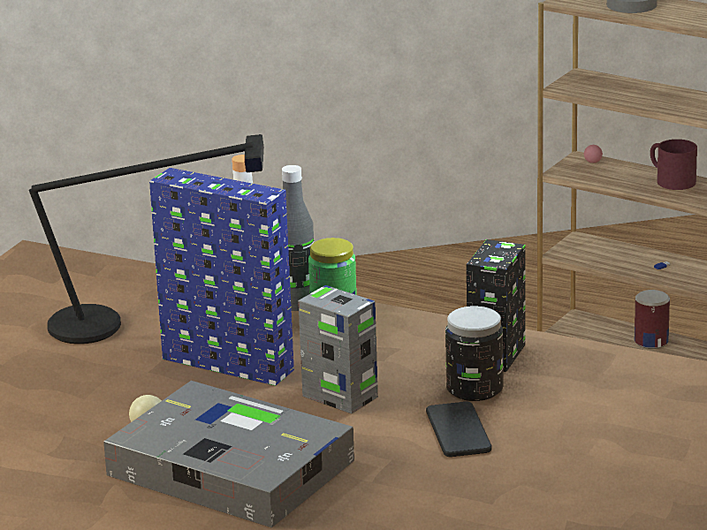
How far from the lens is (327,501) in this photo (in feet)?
10.416

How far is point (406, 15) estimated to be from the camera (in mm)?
5787

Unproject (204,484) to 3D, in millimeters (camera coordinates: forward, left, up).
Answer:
(3155, 200, -295)

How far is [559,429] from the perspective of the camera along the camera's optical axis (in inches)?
131.22

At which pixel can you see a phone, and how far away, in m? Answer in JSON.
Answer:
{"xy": [459, 429], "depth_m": 3.325}

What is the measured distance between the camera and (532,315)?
568.8 centimetres

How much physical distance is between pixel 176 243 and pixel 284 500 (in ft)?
1.671

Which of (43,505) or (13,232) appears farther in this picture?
(13,232)

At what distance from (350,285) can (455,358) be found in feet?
0.951

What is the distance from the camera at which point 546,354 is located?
139.47 inches

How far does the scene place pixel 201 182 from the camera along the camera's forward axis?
3428 millimetres

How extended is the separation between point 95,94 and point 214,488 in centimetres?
268.3

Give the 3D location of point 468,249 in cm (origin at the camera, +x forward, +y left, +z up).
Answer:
(604.3, -29.7, 4.0)

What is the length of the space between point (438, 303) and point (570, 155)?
816 mm

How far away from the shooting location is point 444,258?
5.999 m

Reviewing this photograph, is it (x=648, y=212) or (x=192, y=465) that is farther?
(x=648, y=212)

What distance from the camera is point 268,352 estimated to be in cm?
345.9

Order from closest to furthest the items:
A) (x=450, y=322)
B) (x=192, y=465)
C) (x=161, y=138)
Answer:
(x=192, y=465), (x=450, y=322), (x=161, y=138)
